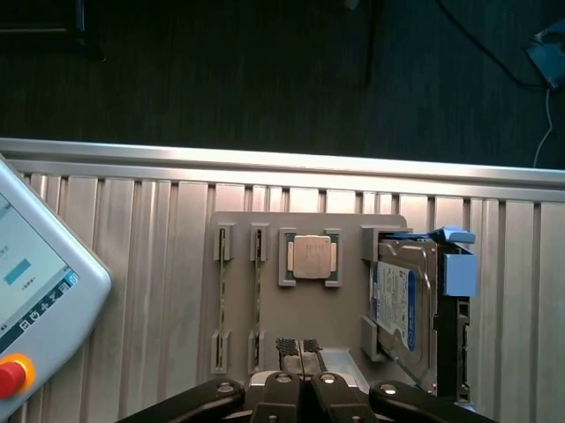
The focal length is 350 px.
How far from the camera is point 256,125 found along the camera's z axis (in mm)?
1236

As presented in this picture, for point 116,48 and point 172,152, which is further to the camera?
point 116,48

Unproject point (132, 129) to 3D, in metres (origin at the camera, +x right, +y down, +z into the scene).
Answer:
(-0.524, -0.303, 1.218)

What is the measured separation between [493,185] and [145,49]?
49.65 inches

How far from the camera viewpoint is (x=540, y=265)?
382 mm

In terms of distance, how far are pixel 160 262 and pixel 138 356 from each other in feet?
0.336

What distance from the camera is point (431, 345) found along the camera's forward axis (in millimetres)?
223

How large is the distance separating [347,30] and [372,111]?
1.057 ft

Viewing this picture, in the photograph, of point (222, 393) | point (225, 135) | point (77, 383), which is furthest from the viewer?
point (225, 135)

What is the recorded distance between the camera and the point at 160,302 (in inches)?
14.59

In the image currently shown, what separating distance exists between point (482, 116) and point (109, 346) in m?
1.391

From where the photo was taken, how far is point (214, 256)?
0.372 metres

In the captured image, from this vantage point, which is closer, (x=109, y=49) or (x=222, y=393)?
(x=222, y=393)

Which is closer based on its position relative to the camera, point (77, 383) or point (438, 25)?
point (77, 383)

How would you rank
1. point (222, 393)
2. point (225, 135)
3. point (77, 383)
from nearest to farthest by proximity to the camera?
point (222, 393)
point (77, 383)
point (225, 135)

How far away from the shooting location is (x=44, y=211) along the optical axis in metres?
0.334

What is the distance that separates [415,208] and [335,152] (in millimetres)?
887

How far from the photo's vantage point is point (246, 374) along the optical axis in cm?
35.6

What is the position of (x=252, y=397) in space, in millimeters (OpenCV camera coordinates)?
(-9, 54, 101)

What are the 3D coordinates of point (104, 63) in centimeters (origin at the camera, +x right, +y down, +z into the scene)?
(-63.5, -54.5, 123.4)

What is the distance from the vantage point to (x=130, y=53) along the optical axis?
1.240 metres

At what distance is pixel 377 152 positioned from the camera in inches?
48.99

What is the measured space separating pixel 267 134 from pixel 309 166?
2.922ft
